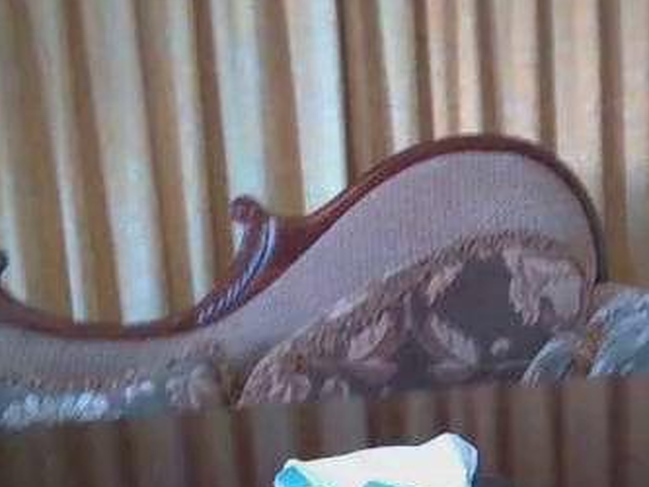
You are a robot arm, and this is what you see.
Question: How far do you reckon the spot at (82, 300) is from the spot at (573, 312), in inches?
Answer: Looks like 56.7 in.

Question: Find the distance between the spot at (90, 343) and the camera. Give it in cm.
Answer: I'd estimate 171.6 cm.

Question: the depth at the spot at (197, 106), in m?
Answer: It's about 2.246 m away.

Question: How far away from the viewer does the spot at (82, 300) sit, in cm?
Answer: Maybe 227.6 cm.

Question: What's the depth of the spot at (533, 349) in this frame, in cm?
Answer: It's 140.7 cm away.

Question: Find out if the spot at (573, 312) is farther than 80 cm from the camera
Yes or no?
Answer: Yes

